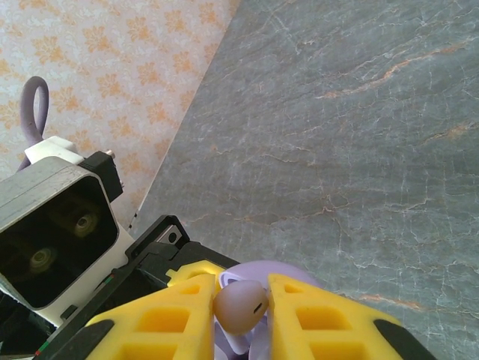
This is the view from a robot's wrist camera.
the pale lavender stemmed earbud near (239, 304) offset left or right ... 0.1 centimeters left
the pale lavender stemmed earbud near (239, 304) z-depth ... 8.4 centimeters
